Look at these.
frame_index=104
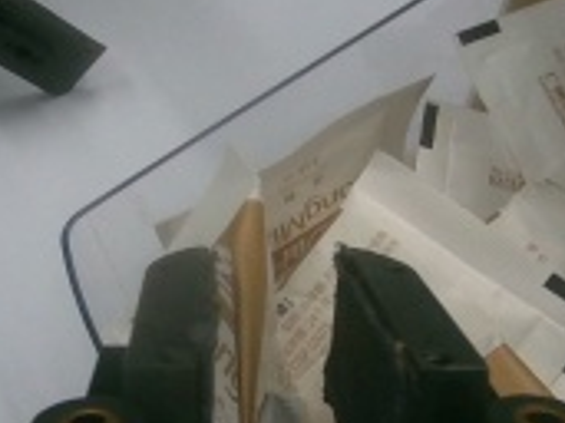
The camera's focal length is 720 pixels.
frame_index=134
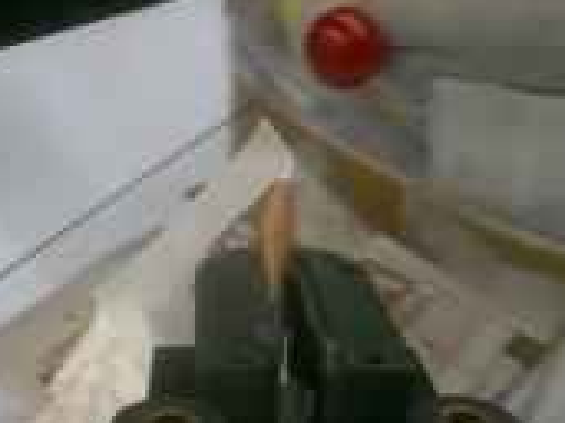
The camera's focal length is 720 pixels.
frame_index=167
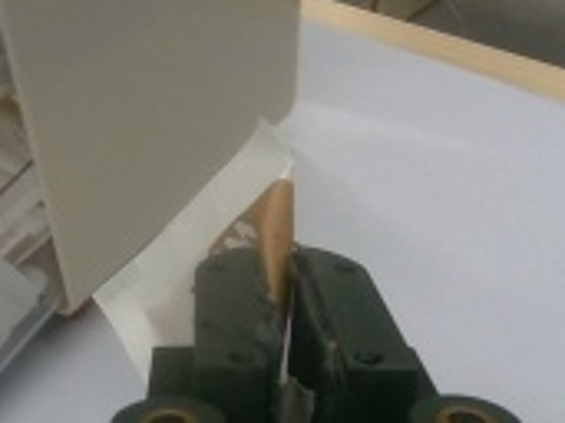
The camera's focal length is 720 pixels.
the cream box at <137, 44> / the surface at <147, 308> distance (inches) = 5
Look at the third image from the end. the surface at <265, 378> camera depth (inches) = 3
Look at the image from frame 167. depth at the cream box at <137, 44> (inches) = 9
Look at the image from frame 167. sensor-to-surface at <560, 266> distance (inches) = 12
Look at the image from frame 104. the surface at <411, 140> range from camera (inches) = 6
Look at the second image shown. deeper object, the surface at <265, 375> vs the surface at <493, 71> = surface at <493, 71>
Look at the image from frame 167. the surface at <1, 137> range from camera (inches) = 9
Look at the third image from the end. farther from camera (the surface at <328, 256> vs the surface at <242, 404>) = surface at <328, 256>
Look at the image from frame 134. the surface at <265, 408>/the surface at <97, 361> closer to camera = surface at <265, 408>
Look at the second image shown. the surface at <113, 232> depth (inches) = 8
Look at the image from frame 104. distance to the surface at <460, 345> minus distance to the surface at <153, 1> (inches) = -8
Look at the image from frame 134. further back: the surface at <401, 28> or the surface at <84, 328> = surface at <84, 328>
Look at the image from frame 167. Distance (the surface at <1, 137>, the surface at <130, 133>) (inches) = 2
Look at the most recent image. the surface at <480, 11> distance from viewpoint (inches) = 73
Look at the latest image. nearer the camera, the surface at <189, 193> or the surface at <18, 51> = surface at <18, 51>
